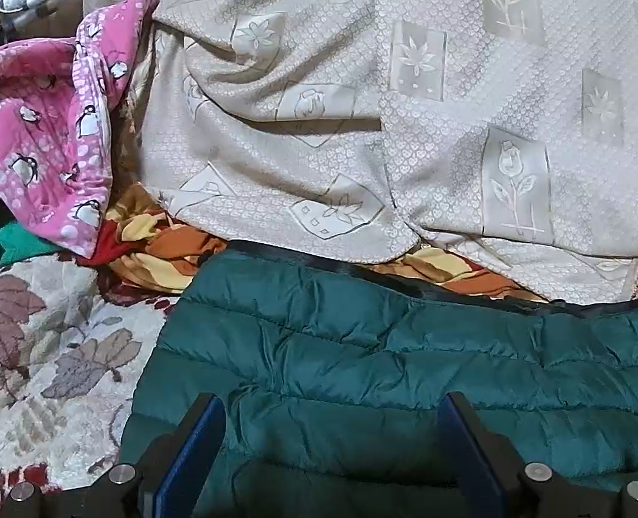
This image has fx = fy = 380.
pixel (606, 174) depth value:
44.5 centimeters.
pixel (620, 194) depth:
43.3 centimeters.
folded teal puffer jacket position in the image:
(426, 355)
